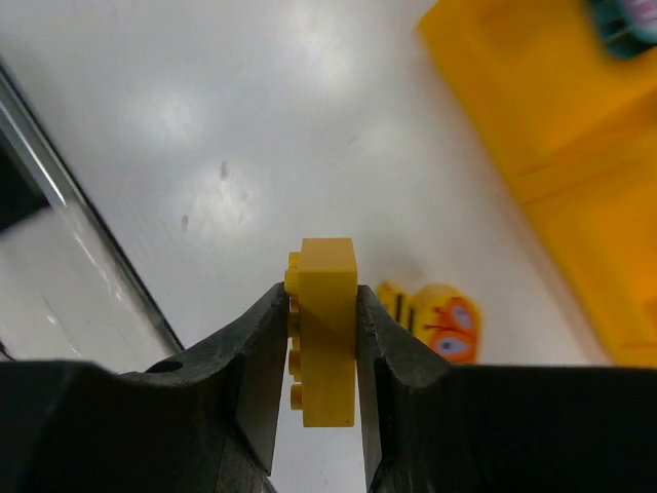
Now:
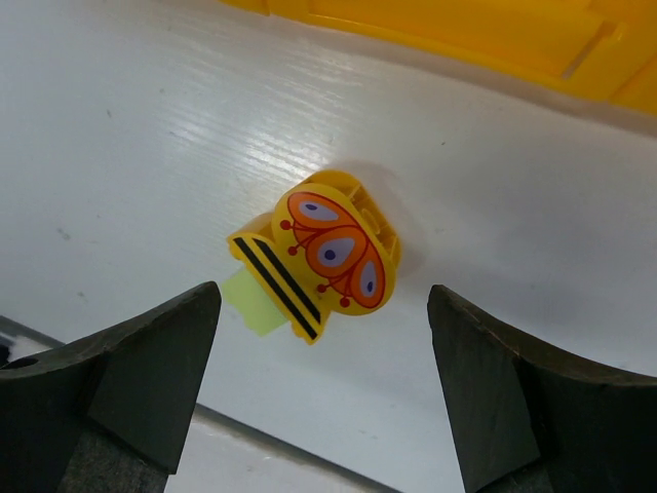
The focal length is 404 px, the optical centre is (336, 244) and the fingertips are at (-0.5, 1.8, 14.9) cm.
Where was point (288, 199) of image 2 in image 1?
[450, 298]
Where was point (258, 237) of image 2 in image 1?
[412, 303]
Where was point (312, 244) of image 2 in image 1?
[442, 332]
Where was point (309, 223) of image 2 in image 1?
[450, 319]
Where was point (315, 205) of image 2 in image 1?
[463, 312]
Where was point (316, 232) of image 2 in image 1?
[450, 327]
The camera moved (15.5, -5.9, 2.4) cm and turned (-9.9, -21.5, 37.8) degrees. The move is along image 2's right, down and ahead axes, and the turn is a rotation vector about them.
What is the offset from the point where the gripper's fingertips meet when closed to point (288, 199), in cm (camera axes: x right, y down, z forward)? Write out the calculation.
In image 1: (450, 298)
Lens distortion: small
Corrected for the turn = (450, 298) rotated by (9.9, 21.5, -37.8) degrees = (621, 81)
Parallax in x = 621 − 288 = 333 px
Pixels from centre = 621 − 336 = 285 px
Depth = (focal length × move right − pixels from centre × move ahead) ÷ parallax = (404 × 15.5 − 285 × 2.4) ÷ 333 = (6262 − 684) ÷ 333 = 5578 ÷ 333 = 16.8 cm
Right of the camera = (x − centre x) × depth ÷ focal length = (288 − 336) × 16.8 ÷ 404 = -2.0 cm
Down from the camera = (y − centre y) × depth ÷ focal length = (199 − 244) × 16.8 ÷ 404 = -1.9 cm
Offset = (right, down, depth) − fingertips = (-2.0, -1.9, 16.8) − (-0.5, 1.8, 14.9) = (-1.5, -3.7, 1.9) cm
Between the fingers? no
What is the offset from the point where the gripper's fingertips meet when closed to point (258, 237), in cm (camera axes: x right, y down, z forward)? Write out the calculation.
In image 1: (412, 303)
Lens distortion: small
Corrected for the turn = (412, 303) rotated by (9.9, 21.5, -37.8) degrees = (579, 118)
Parallax in x = 579 − 258 = 321 px
Pixels from centre = 579 − 336 = 243 px
Depth = (focal length × move right − pixels from centre × move ahead) ÷ parallax = (404 × 15.5 − 243 × 2.4) ÷ 321 = (6262 − 583.2) ÷ 321 = 5678.8 ÷ 321 = 17.7 cm
Right of the camera = (x − centre x) × depth ÷ focal length = (258 − 336) × 17.7 ÷ 404 = -3.4 cm
Down from the camera = (y − centre y) × depth ÷ focal length = (237 − 244) × 17.7 ÷ 404 = -0.3 cm
Offset = (right, down, depth) − fingertips = (-3.4, -0.3, 17.7) − (-0.5, 1.8, 14.9) = (-2.9, -2.1, 2.8) cm
Between the fingers? no
